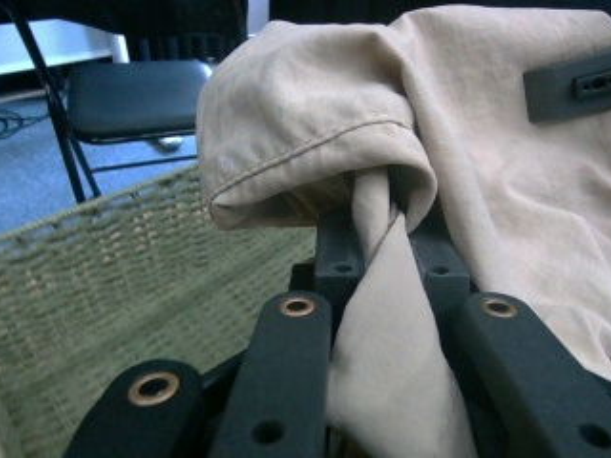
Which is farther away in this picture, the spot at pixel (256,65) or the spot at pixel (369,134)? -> The spot at pixel (256,65).
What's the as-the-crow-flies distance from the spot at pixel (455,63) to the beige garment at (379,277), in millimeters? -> 127 millimetres.
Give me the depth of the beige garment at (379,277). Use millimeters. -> 80 millimetres.
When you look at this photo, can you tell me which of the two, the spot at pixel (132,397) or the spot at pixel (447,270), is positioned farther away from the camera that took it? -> The spot at pixel (447,270).
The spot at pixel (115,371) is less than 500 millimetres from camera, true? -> Yes.
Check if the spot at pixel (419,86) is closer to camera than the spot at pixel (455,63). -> Yes.
